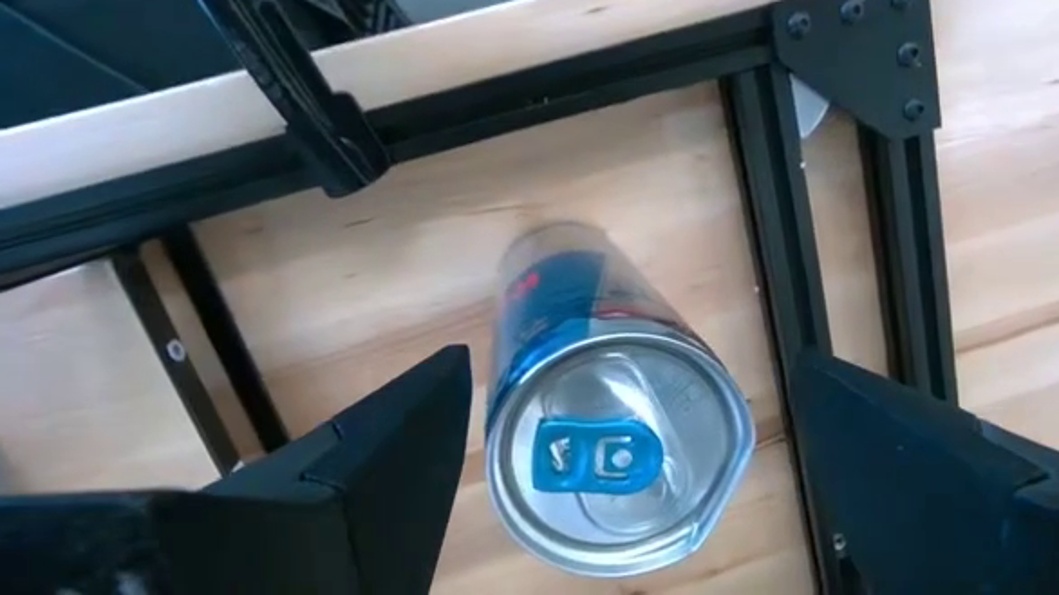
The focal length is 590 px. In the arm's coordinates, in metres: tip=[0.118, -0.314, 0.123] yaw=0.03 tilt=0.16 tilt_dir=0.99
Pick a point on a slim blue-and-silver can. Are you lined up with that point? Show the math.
Slim blue-and-silver can: pixel (611, 442)
Spot straight below the gripper: (644, 365)
Error right in the image ≈ -0.006 m
Error up in the image ≈ -0.014 m
Image right, in the arm's axes = (cos(yaw), sin(yaw)) = (cos(0.03), sin(0.03)) = (1.000, 0.030)
Image up, in the arm's axes = (-sin(yaw), cos(yaw)) = (-0.030, 1.000)
Move = error right · image right + error up · image up = -0.006 · (1.000, 0.030) + (-0.014) · (-0.030, 1.000) = (-0.006, -0.014) m
Target = tip + move = (0.118, -0.314) + (-0.006, -0.014) = (0.112, -0.328) m
Distance to move = √((-0.006)² + (-0.014)²) = 0.015 m
Lined up (within 0.02 m)? 0.015 < 0.02, so yes
